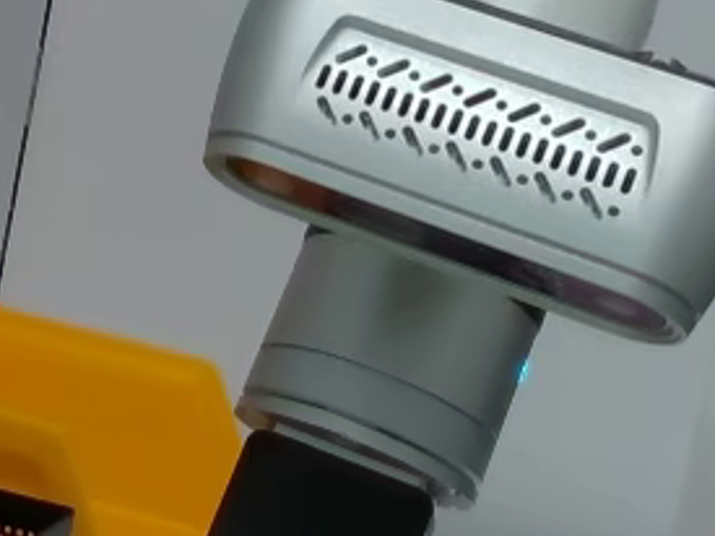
* **the surface at (224, 435) depth from viewpoint:** 57.2 cm
* **straight-line distance the surface at (224, 435) to the surface at (708, 482):** 214.3 cm
* **direct distance the surface at (3, 519)–the surface at (19, 76):** 51.3 cm
